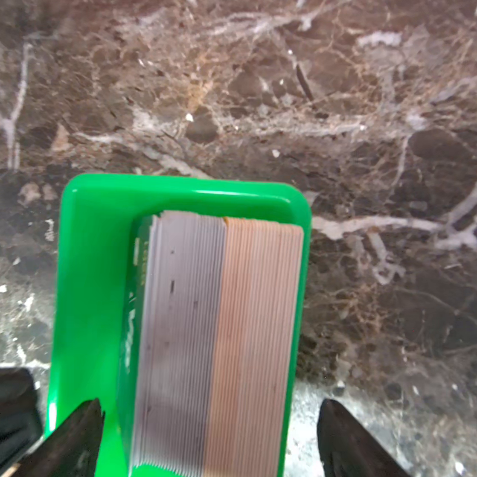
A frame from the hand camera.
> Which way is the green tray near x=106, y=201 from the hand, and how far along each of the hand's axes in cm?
4.0 centimeters left, 5.2 centimeters up and 5.3 centimeters forward in the gripper frame.
